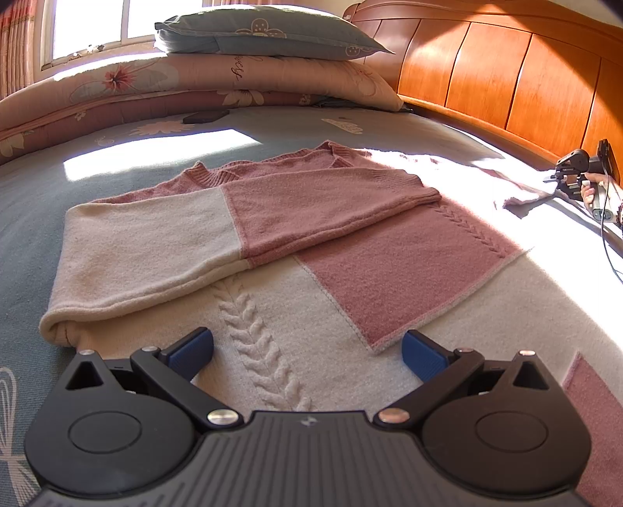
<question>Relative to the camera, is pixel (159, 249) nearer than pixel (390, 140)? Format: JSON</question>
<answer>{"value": true}</answer>
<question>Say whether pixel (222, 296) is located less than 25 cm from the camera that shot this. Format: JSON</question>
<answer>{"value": true}</answer>
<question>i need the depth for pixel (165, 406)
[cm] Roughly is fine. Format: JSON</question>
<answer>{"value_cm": 6}</answer>
